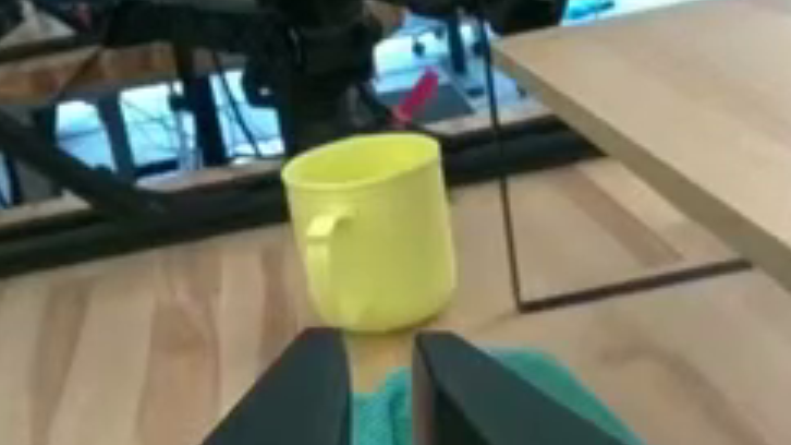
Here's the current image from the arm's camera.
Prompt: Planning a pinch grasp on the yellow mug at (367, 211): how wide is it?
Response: 8.1cm

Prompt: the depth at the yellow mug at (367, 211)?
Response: 54.3cm

